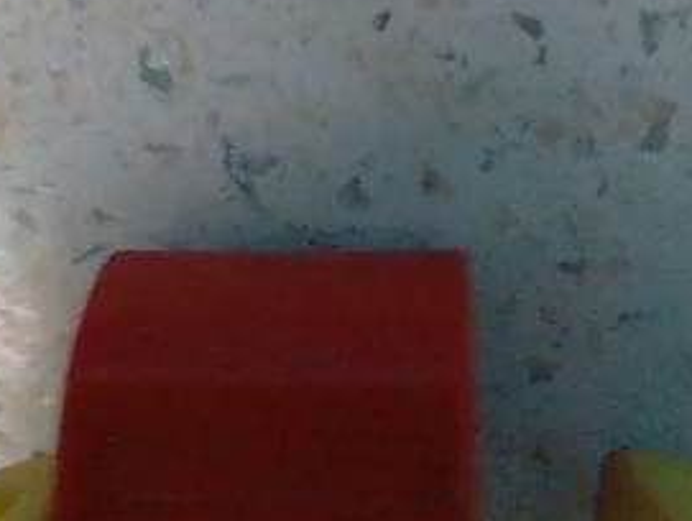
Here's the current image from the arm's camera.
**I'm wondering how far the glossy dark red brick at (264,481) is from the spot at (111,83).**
38 mm.

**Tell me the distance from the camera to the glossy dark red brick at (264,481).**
77 mm.

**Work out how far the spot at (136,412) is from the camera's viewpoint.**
78 mm.

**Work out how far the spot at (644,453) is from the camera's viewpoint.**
91 mm.

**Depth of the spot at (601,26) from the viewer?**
84 mm.

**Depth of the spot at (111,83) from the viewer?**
90 mm.

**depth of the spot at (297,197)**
92 mm.

